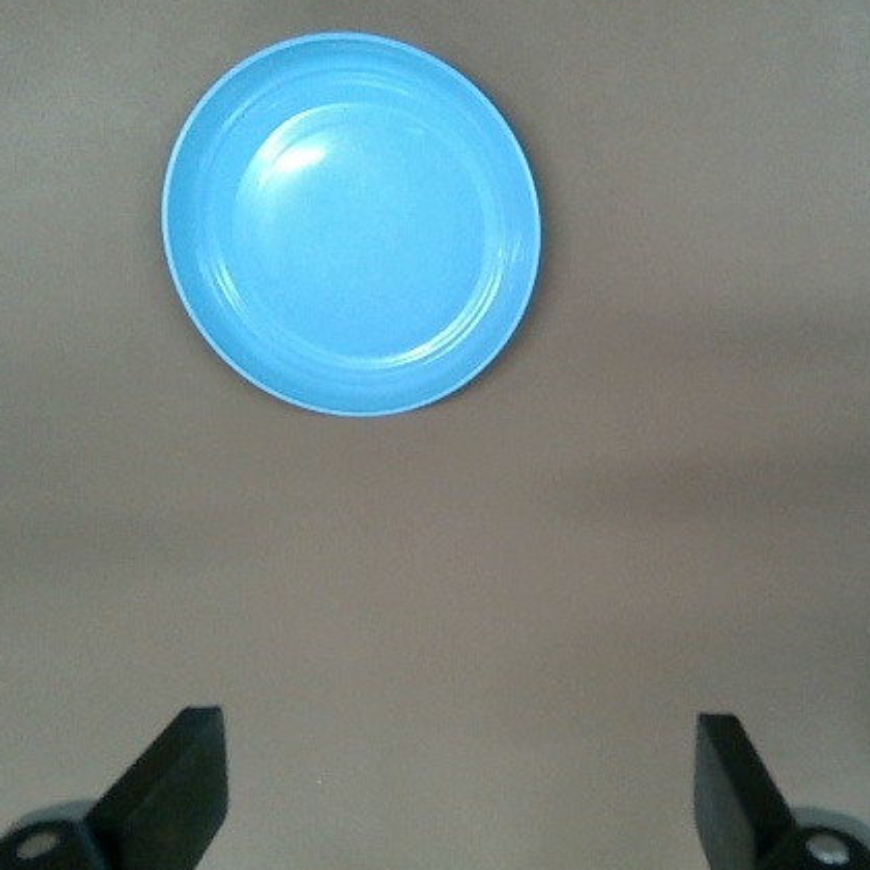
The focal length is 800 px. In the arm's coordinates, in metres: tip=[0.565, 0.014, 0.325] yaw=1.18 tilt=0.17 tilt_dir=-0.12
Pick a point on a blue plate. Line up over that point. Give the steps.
Blue plate: pixel (351, 224)
Going straight down, the gripper lands at: (471, 390)
Offset right in the image: about -0.064 m
Offset up in the image: about 0.097 m
Image right, in the arm's axes = (cos(yaw), sin(yaw)) = (cos(1.18), sin(1.18)) = (0.381, 0.925)
Image up, in the arm's axes = (-sin(yaw), cos(yaw)) = (-0.925, 0.381)
Move = offset right * image right + offset up * image up = -0.064 * (0.381, 0.925) + 0.097 * (-0.925, 0.381) = (-0.114, -0.022) m
Target = tip + move = (0.565, 0.014) + (-0.114, -0.022) = (0.451, -0.008) m
Distance to move = sqrt((-0.114)^2 + (-0.022)^2) = 0.116 m
Lined up before moving (within 0.02 m)? 0.116 >= 0.02, so no
